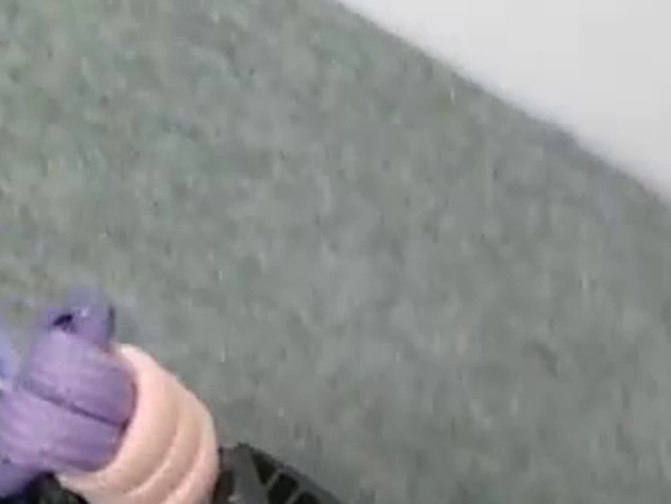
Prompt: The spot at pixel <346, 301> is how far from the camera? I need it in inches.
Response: It's 13.8 in away.

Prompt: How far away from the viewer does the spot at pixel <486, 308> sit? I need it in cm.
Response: That's 36.8 cm.

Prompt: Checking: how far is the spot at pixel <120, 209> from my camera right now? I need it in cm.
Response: That's 33.9 cm.

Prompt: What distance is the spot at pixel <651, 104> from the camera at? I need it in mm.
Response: About 399 mm from the camera.

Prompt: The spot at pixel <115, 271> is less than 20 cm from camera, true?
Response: no

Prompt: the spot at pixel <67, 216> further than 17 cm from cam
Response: yes

